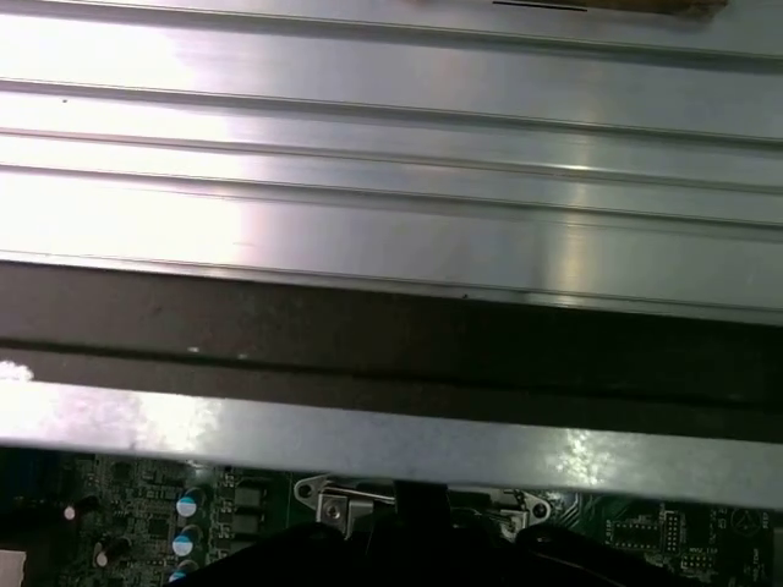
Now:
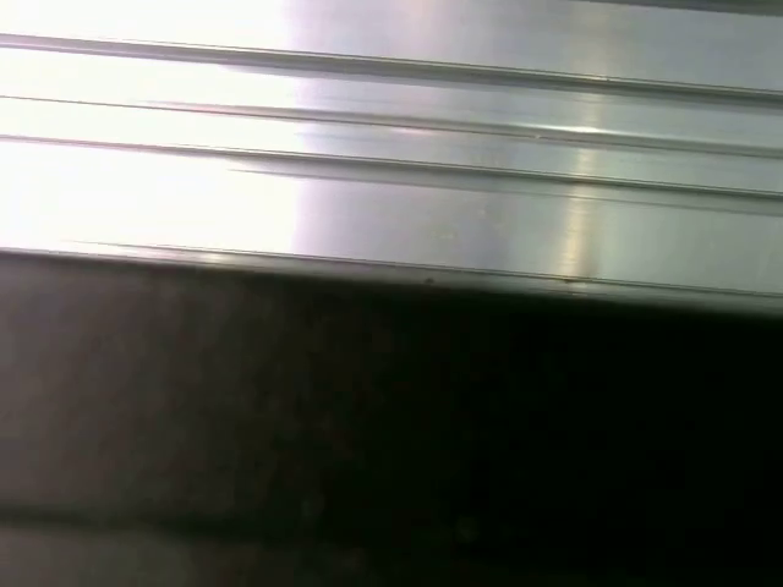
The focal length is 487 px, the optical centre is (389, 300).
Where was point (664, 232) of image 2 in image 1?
[659, 255]
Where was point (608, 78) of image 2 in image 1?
[606, 125]
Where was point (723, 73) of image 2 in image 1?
[703, 117]
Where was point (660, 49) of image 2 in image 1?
[647, 98]
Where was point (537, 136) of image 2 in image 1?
[544, 175]
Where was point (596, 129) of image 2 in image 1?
[594, 167]
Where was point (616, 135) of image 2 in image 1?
[612, 172]
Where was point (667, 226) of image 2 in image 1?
[660, 250]
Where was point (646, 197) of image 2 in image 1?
[641, 225]
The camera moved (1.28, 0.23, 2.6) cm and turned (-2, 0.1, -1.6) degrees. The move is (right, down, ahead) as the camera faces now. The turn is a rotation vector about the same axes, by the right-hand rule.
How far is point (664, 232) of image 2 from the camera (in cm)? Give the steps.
Same point in image 1: (659, 255)
Lens distortion: small
Without the rotation = (659, 255) rotated by (2, -0.1, 1.6) degrees = (660, 245)
Disparity in y = 245 − 232 = 13 px
Pixels from centre = 245 − 300 = -55 px
Depth = (focal length × move down − pixels from centre × move ahead) ÷ disparity = (487 × 0.23 − (-55) × 2.6) ÷ 13 = (112.01 − (-143)) ÷ 13 = 255.01 ÷ 13 = 19.6 cm
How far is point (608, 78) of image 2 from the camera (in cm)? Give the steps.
Same point in image 1: (606, 125)
Lens distortion: small
Without the rotation = (606, 125) rotated by (2, -0.1, 1.6) degrees = (613, 112)
Disparity in y = 112 − 78 = 34 px
Pixels from centre = 112 − 300 = -188 px
Depth = (focal length × move down − pixels from centre × move ahead) ÷ disparity = (487 × 0.23 − (-188) × 2.6) ÷ 34 = (112.01 − (-488.8)) ÷ 34 = 600.81 ÷ 34 = 17.7 cm
